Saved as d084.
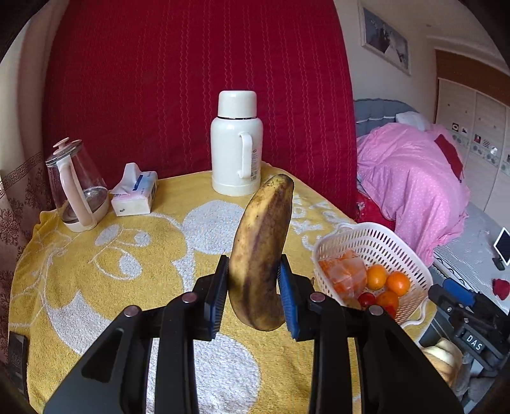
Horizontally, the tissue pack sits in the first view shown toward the left.
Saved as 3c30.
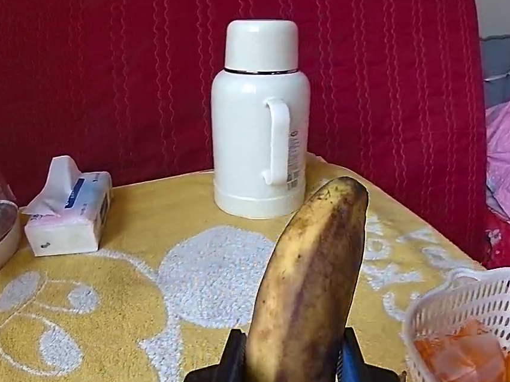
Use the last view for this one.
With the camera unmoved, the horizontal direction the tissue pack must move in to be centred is right.
